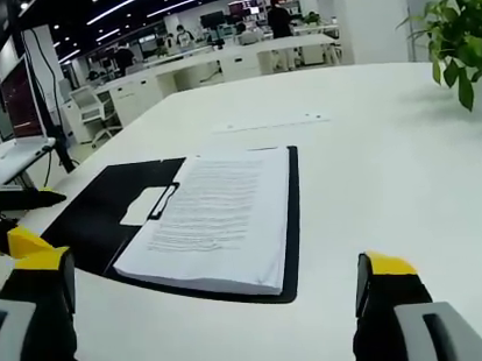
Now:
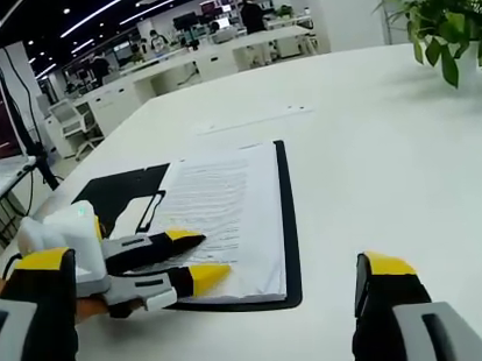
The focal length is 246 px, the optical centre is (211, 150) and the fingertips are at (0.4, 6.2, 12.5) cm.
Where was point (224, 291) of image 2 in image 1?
[225, 281]
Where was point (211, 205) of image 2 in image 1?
[221, 200]
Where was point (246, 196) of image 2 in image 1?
[256, 194]
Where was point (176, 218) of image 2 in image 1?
[187, 209]
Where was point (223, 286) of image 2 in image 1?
[224, 277]
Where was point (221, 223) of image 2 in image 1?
[230, 218]
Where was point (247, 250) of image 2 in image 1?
[251, 245]
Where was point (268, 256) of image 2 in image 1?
[269, 252]
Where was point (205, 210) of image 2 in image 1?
[215, 204]
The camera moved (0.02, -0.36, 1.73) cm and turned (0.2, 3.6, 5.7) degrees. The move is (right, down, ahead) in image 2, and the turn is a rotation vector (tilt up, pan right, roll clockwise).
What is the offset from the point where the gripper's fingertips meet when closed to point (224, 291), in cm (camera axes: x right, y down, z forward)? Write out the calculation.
Same point in image 1: (225, 281)
Lens distortion: too large to triangulate
Depth ~ 21.6 cm
Right of the camera ~ 1.3 cm
Down from the camera ~ 14.0 cm
From the fingertips = (right, down, depth) - fingertips = (1.3, 14.0, 21.6) - (0.4, 6.2, 12.5) = (0.9, 7.8, 9.1) cm
Would closing now pinch that exact spot? no
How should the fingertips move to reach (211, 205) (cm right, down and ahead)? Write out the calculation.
Same point in image 1: (221, 200)
Lens distortion: small
With the camera's turn undone = (221, 200) rotated by (-0.2, -3.6, -5.7) degrees = (211, 200)
Shift in y = 200 - 205 = -5 px, too small to triangulate
Depth ~ 34.4 cm
Right of the camera = (x - centre x) * depth / focal length = (211 - 211) * 34.4 / 246 = 0.0 cm
Down from the camera = (y - centre y) * depth / focal length = (205 - 150) * 34.4 / 246 = 7.7 cm
From the fingertips = (right, down, depth) - fingertips = (0.0, 7.7, 34.4) - (0.4, 6.2, 12.5) = (-0.4, 1.5, 21.9) cm
Would closing now pinch that exact spot? no
